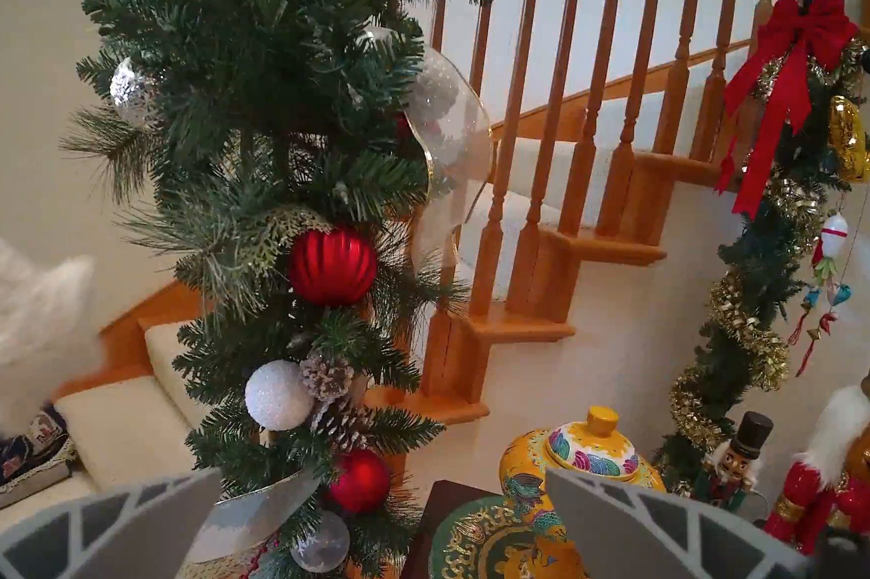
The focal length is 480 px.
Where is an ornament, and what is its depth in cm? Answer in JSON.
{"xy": [280, 402], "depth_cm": 45.8}
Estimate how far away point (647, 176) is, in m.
0.98
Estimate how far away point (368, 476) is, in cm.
53.9
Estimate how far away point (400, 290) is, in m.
0.47
